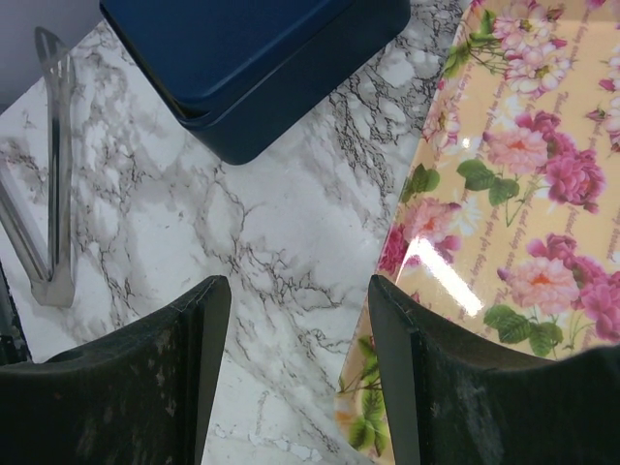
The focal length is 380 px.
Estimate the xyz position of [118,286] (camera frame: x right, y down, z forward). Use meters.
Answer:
(-0.152, 0.040, 0.294)

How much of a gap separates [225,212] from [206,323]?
0.177m

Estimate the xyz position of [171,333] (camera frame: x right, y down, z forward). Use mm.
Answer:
(-33, 23, 89)

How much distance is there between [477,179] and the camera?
22.8cm

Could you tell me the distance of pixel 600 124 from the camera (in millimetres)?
215

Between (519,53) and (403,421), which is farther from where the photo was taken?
(519,53)

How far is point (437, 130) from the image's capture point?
23.9cm

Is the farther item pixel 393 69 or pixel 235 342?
pixel 393 69

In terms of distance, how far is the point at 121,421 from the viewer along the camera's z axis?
6.6 centimetres

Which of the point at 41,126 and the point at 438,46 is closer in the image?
the point at 438,46

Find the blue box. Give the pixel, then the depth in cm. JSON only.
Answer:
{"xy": [243, 49], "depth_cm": 22.7}

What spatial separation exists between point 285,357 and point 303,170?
0.419ft

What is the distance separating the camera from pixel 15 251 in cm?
33.3

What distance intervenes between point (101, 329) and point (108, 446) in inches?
10.18

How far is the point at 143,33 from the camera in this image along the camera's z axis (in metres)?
0.257

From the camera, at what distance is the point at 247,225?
0.897 feet

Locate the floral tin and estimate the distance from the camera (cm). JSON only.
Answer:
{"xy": [523, 194], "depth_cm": 21.7}

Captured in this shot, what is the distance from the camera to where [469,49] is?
25.3 centimetres

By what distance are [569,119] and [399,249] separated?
0.125 meters
